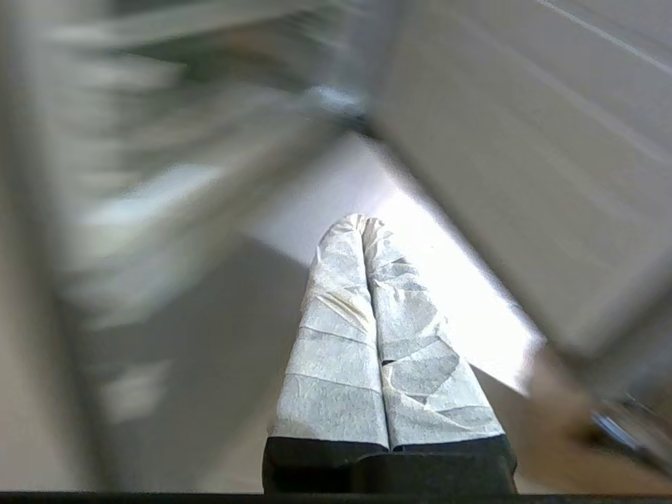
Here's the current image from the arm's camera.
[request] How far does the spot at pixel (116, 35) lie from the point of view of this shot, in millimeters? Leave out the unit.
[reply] 363
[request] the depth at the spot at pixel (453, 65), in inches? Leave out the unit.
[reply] 28.0
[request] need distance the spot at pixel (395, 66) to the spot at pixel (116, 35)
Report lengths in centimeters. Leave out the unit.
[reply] 52.0
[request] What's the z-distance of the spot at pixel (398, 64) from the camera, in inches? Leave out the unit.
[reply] 30.6
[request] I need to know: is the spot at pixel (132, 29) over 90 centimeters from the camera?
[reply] No
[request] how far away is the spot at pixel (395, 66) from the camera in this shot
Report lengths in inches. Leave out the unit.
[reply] 30.8
